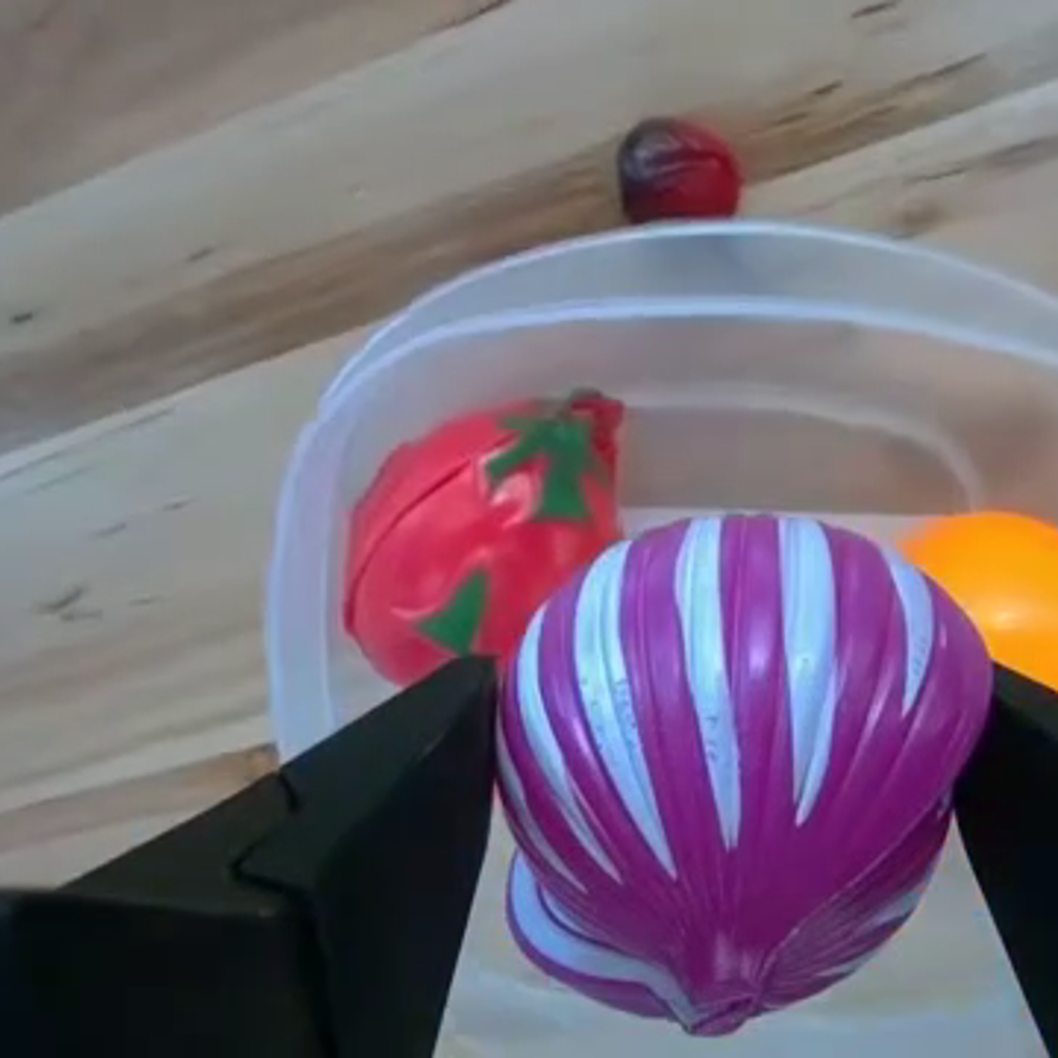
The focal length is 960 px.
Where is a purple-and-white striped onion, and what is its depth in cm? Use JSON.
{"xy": [745, 703], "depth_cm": 8.0}
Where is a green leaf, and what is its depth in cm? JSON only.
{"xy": [451, 627], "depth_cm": 15.7}
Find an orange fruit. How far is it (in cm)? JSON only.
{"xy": [1044, 598], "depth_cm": 14.9}
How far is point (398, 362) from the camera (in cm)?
19.6
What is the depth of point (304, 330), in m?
0.196
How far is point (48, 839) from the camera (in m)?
0.263
